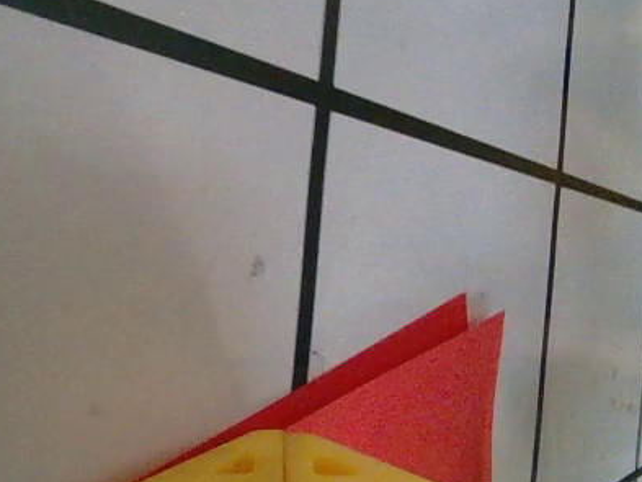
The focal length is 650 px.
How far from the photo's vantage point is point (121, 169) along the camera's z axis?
0.077 meters

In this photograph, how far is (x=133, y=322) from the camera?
0.260 ft

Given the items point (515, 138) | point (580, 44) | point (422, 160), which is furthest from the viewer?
point (580, 44)

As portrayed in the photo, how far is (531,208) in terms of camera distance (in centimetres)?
16.9

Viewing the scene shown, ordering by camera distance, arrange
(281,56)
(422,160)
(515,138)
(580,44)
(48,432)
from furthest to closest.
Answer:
(580,44) > (515,138) > (422,160) > (281,56) > (48,432)

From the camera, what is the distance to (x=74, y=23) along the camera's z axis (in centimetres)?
7.1

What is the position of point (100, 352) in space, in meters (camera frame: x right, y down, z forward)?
(-0.027, 0.013, 0.076)

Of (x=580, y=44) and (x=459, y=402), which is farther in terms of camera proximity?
(x=580, y=44)

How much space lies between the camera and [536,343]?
0.177 metres

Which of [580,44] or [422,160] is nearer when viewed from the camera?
[422,160]

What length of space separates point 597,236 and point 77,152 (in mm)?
176

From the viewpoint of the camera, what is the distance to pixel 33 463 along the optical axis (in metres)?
0.070

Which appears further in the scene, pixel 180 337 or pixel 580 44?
pixel 580 44

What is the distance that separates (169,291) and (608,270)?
0.574ft

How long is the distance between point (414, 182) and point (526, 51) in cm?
5.9

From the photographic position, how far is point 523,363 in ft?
0.560

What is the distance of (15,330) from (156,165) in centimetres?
2.6

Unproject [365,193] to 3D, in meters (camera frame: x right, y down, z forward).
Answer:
(0.008, -0.008, 0.114)

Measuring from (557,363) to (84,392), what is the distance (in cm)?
14.9

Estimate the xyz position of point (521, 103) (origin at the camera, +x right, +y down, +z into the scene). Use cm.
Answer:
(4.9, -3.3, 16.1)

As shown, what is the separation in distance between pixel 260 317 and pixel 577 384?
140 millimetres

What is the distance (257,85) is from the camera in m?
0.093

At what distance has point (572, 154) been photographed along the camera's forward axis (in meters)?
0.188
